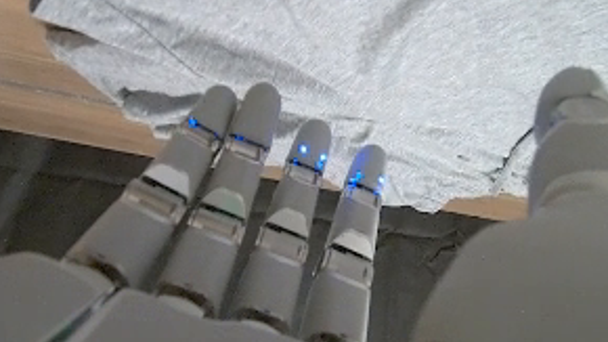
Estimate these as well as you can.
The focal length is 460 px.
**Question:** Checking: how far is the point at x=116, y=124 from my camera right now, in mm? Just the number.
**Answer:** 581

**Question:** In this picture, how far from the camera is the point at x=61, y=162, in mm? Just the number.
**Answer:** 719

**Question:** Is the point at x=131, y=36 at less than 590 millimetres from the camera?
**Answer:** Yes

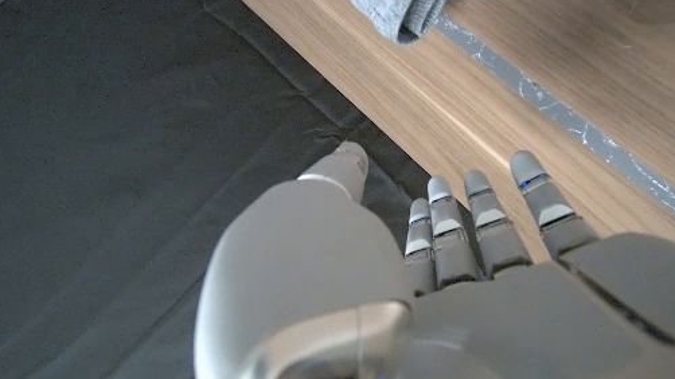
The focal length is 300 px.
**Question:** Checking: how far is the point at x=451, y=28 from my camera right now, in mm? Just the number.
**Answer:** 245

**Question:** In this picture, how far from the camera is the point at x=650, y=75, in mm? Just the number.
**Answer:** 150

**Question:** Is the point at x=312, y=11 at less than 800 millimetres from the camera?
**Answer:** Yes

